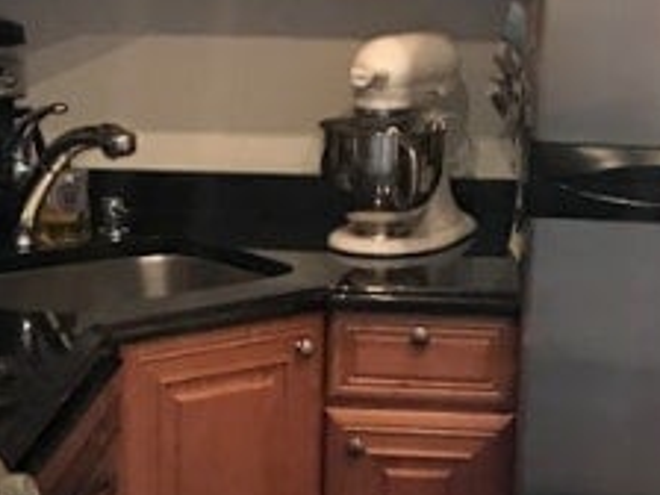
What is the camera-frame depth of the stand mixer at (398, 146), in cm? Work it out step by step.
Edge pixels: (386, 34), (401, 258)
True size parallel to the image plane ~ 37.0 cm
Apparent size = sqrt((401 - 386)**2 + (258 - 34)**2) = 225 px
Focal length ~ 1830 px
Distance = focal length * true size / apparent size = 1830 * 37.0 / 225 = 300.9 cm
